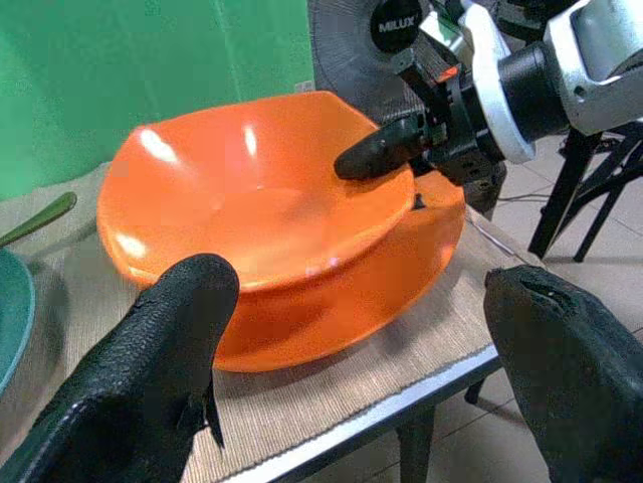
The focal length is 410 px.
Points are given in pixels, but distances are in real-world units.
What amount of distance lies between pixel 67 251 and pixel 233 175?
14.5 centimetres

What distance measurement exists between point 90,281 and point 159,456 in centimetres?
27.6

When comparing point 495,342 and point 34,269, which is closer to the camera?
point 495,342

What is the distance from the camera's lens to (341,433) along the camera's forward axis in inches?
8.00

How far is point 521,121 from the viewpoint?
20.0cm

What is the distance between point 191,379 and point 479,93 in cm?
18.9

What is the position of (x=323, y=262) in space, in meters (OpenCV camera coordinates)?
(0.000, 0.008, 0.201)

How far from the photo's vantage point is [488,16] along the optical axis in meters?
0.226

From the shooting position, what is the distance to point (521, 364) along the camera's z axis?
0.084 metres

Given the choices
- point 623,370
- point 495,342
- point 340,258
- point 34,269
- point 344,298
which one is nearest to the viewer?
point 623,370

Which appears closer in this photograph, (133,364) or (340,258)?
(133,364)

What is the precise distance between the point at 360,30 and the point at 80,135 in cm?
49.5

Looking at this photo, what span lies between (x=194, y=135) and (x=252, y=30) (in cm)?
14.0

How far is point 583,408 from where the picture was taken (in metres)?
0.066

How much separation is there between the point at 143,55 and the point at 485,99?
1.019 feet

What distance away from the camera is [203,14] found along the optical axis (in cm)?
36.7

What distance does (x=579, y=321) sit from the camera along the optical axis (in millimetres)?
70

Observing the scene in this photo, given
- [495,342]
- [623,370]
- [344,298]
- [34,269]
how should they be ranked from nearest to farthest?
[623,370] → [495,342] → [344,298] → [34,269]

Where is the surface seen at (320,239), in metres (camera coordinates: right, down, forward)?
(-0.001, -0.004, 0.286)

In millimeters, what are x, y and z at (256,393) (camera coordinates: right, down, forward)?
(-36, 80, 222)

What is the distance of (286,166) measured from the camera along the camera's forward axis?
340mm

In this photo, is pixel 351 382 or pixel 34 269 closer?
pixel 351 382

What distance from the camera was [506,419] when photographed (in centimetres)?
83.4
